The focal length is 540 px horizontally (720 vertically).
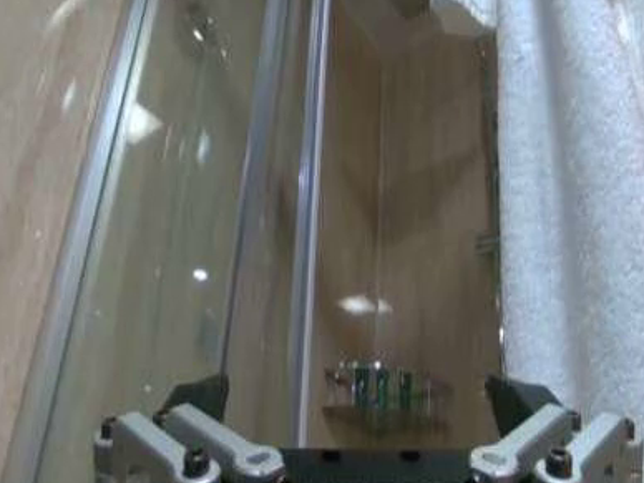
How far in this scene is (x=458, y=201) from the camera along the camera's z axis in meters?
1.45

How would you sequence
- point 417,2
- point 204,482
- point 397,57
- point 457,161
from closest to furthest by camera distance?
point 204,482, point 417,2, point 457,161, point 397,57

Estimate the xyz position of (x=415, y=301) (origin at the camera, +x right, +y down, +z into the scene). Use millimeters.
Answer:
(253, 118, 1458)

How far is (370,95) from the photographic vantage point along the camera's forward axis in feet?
5.49

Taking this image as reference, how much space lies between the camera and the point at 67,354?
784 millimetres

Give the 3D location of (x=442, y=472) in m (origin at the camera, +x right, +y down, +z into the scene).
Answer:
(0.029, 0.042, 0.133)

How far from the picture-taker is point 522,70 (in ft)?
1.56

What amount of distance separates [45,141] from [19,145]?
4.0cm

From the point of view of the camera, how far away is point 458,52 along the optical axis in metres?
1.57

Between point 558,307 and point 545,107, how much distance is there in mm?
130

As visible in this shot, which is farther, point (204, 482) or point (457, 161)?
point (457, 161)

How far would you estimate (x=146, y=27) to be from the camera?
0.98 m

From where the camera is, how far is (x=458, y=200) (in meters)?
1.45

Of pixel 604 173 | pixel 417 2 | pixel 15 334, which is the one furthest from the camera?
pixel 417 2

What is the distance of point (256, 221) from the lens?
0.60 m

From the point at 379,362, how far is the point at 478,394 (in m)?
0.27

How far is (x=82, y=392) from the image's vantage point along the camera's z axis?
0.77 m

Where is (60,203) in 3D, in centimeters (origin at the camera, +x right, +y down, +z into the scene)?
(-40.2, -4.5, 84.2)

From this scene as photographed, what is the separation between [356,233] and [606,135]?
112.4 centimetres

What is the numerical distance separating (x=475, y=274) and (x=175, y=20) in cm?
83.9

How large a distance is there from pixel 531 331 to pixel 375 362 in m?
1.06

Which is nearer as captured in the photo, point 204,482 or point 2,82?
point 204,482

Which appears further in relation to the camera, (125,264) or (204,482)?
(125,264)
